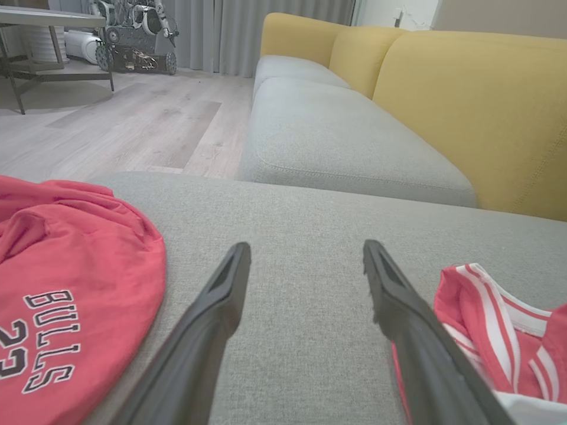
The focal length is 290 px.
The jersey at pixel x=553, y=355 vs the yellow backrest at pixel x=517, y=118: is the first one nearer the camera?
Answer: yes
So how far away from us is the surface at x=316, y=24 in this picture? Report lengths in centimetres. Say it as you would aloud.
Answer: two hundred fifty-four centimetres
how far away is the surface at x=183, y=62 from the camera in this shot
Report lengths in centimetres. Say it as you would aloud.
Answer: three hundred forty-three centimetres
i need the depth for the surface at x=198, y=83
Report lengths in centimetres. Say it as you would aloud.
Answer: two hundred eighty-two centimetres
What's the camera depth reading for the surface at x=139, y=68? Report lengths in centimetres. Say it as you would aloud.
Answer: two hundred eighty-four centimetres
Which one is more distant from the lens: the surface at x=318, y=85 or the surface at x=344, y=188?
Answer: the surface at x=318, y=85
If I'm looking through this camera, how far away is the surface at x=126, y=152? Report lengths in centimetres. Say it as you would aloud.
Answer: one hundred thirty-five centimetres
